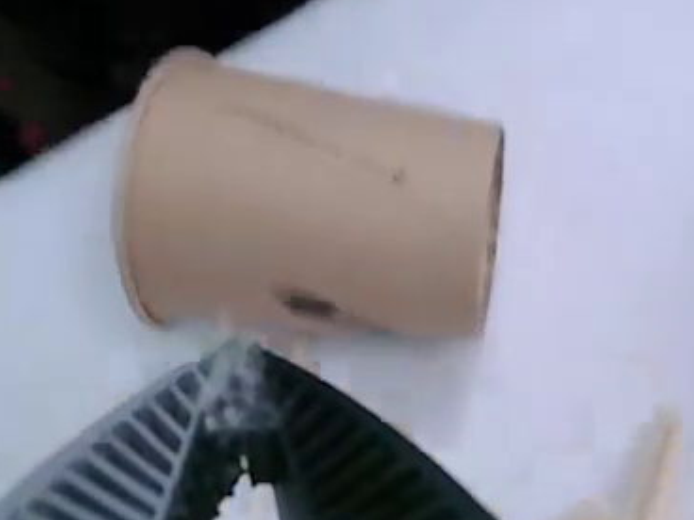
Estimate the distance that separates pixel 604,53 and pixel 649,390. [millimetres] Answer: 82 millimetres
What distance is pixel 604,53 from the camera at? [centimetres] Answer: 21.8 centimetres
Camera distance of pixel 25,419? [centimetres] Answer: 22.9 centimetres
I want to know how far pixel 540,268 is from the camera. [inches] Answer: 8.3 inches
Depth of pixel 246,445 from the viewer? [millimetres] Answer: 116 millimetres
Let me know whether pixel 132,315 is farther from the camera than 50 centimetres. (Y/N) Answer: N
